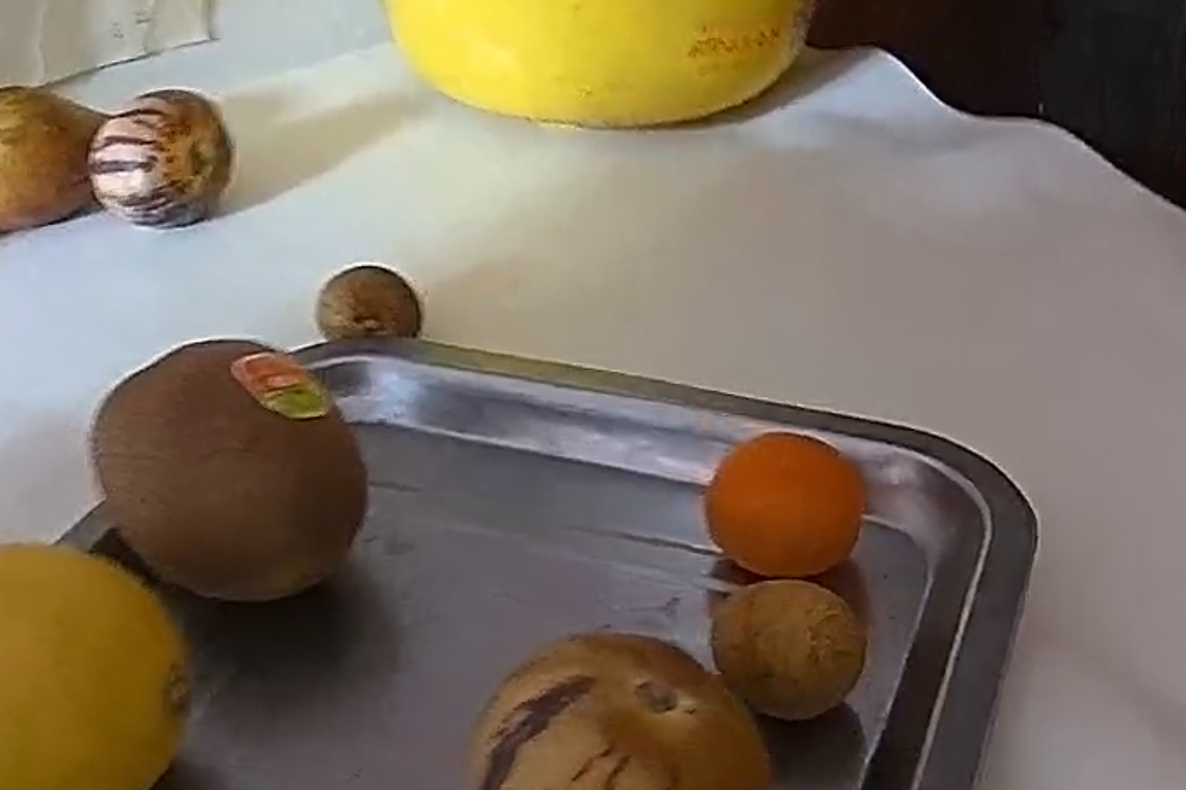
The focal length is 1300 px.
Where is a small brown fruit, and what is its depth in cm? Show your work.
Location: (789, 649)
Edges: (713, 650), (867, 650)
Span in the image = 867 - 713 = 154 px
True span ≈ 2.9 cm
Depth = focal length * true span / span in the image = 1300 * 2.9 / 154 = 24.5 cm
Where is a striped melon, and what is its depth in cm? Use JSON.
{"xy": [619, 778], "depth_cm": 18.8}
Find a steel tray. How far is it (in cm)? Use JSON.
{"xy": [529, 490], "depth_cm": 30.9}
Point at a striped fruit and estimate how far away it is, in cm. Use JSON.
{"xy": [161, 165], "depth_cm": 40.9}
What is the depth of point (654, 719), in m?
0.19
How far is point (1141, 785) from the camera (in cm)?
22.9
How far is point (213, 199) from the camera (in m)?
0.44
